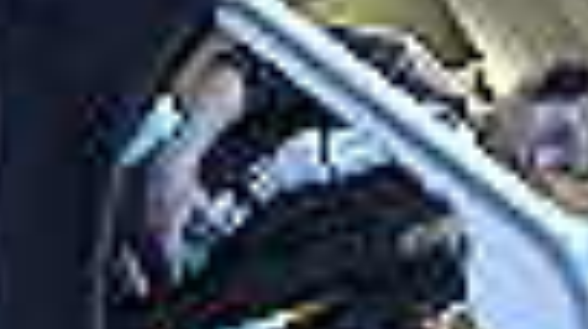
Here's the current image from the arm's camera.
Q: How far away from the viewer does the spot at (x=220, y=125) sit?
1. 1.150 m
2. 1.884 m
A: 1. 1.150 m
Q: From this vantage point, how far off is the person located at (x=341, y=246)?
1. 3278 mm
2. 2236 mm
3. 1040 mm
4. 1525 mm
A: 3. 1040 mm
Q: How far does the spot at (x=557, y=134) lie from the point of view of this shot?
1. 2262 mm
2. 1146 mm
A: 2. 1146 mm
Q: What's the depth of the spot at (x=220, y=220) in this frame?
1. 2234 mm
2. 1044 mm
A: 2. 1044 mm
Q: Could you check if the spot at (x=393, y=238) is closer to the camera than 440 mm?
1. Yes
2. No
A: 2. No
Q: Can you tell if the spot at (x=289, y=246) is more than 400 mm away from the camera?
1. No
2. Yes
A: 2. Yes
